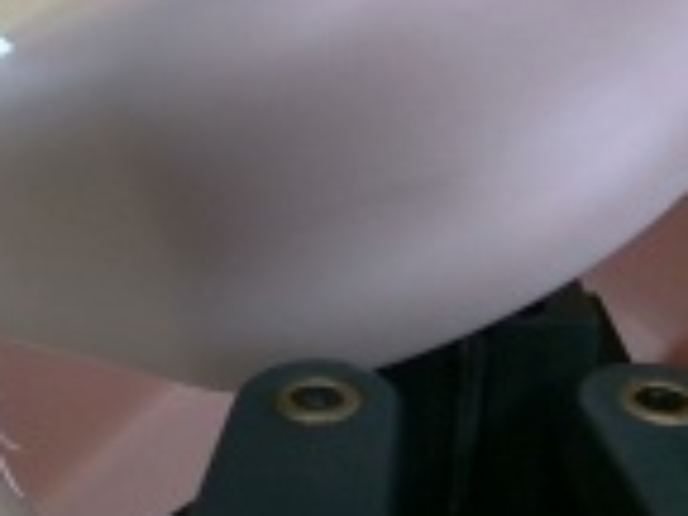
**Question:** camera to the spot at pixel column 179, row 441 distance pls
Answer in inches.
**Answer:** 12 inches, roughly.

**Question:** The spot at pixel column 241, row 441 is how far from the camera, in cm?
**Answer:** The depth is 7 centimetres.

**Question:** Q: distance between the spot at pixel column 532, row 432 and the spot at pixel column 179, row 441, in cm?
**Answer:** Around 24 centimetres, point to point.

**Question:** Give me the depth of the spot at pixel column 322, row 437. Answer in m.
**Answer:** Somewhere near 0.07 metres.

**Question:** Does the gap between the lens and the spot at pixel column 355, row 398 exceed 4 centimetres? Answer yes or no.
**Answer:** Yes.

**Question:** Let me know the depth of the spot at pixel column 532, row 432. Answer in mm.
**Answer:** 87 millimetres, roughly.

